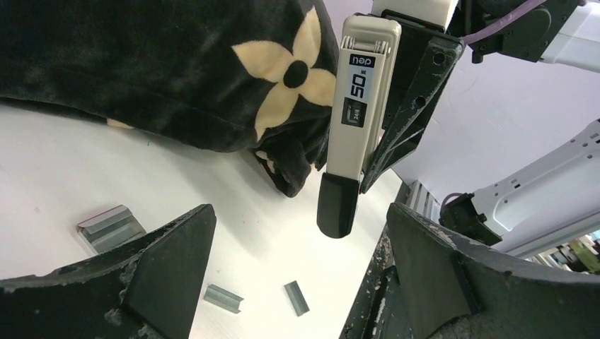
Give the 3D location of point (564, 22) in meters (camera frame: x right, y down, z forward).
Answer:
(0.231, -0.132, 0.270)

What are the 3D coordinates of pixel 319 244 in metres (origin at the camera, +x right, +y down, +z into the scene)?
(0.020, 0.102, 0.419)

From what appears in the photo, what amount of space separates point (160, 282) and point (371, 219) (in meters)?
0.49

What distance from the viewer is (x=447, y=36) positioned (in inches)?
8.34

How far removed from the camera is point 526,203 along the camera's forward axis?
1.424 feet

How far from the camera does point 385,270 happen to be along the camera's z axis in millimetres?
494

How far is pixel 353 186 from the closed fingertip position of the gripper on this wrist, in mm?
66

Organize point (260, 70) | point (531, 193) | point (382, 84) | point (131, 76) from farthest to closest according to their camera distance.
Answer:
point (531, 193)
point (260, 70)
point (131, 76)
point (382, 84)

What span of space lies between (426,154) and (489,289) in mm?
784

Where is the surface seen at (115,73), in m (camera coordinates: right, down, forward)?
(-0.168, -0.086, 0.268)

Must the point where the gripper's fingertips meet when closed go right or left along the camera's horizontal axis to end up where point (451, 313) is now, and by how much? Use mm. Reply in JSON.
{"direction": "right", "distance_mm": 43}

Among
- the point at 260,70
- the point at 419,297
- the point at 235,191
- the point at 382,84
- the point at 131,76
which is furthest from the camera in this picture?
the point at 235,191

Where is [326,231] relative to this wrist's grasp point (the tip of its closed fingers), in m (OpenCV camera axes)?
(0.019, 0.028, 0.086)

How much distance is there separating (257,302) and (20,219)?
0.21 meters

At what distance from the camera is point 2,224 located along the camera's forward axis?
0.21m

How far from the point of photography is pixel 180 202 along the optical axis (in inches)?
12.47

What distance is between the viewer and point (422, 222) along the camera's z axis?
0.11m

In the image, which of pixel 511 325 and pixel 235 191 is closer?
pixel 511 325

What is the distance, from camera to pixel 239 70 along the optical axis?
1.040 feet

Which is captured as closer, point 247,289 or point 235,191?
point 247,289

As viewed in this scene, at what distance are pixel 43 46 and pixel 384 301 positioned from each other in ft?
1.53

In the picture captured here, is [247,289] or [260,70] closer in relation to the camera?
[247,289]

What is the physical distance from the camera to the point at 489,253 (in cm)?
8.6

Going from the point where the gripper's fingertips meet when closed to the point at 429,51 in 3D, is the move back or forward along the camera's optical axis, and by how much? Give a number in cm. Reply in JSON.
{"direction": "forward", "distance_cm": 6.3}

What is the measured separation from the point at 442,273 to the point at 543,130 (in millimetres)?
767

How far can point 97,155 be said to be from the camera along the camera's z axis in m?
0.29

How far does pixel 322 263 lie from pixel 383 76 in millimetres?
287
